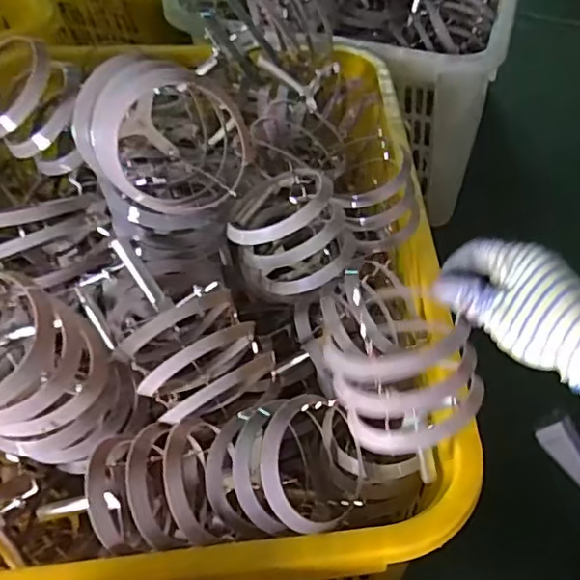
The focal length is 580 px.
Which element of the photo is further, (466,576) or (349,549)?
(466,576)

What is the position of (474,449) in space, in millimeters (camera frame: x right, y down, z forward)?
(168, 145, 493)

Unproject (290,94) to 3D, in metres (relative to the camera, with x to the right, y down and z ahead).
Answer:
(0.013, -0.251, 0.834)

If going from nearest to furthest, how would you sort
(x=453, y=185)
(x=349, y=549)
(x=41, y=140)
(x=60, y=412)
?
(x=349, y=549) < (x=60, y=412) < (x=41, y=140) < (x=453, y=185)

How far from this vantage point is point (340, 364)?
0.443 meters

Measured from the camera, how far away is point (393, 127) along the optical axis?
839mm

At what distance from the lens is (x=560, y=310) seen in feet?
1.187

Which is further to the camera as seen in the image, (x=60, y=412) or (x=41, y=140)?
(x=41, y=140)

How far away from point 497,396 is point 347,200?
1.177ft

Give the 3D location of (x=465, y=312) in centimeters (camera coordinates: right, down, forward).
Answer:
(12.9, 1.7, 40.9)

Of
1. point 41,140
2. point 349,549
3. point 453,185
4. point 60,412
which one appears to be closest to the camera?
point 349,549

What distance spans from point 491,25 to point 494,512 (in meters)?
0.854

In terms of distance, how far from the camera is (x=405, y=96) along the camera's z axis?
3.461 feet

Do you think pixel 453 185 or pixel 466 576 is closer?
pixel 466 576

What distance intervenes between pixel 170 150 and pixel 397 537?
40.0 centimetres

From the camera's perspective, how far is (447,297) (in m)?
0.412

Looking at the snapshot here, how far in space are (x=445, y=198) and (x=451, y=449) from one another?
2.632ft

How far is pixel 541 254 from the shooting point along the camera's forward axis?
1.252 feet

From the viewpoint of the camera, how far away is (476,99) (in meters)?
1.055

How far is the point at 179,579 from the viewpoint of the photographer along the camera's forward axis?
0.456 m

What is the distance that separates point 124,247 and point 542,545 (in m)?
0.655

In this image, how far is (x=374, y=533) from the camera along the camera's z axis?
0.445 meters

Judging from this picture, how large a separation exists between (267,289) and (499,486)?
443 millimetres
